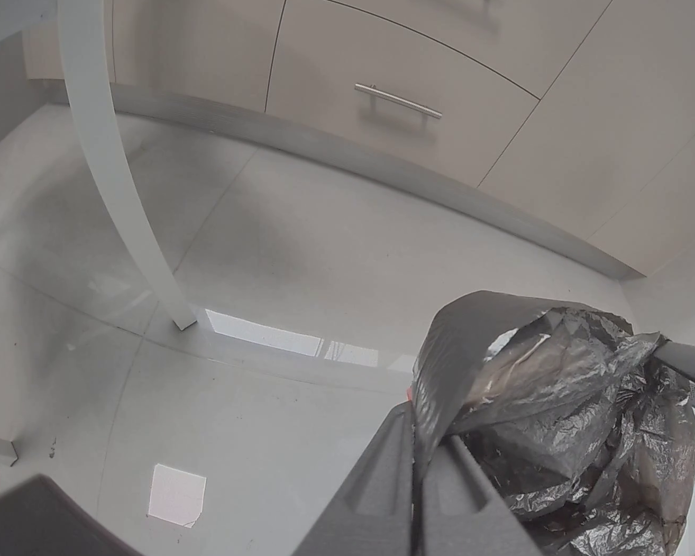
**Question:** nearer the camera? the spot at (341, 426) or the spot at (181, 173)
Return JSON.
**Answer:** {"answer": "spot at (341, 426)"}

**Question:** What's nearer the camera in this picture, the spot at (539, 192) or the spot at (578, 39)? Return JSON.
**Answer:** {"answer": "spot at (578, 39)"}

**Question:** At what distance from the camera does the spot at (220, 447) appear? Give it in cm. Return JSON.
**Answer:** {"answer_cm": 28.5}

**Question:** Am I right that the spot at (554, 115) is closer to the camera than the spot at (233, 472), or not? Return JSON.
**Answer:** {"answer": false}

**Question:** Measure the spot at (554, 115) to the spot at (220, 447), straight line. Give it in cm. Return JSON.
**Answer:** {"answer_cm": 70.8}

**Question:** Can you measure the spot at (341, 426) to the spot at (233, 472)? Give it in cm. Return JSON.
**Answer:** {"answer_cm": 14.1}

